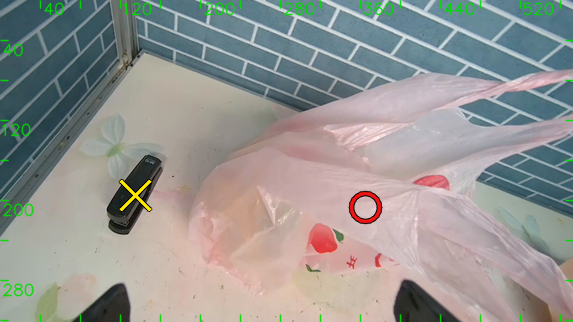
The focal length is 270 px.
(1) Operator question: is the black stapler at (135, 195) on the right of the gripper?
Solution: No.
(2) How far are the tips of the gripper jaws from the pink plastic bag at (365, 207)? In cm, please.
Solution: roughly 13.2 centimetres
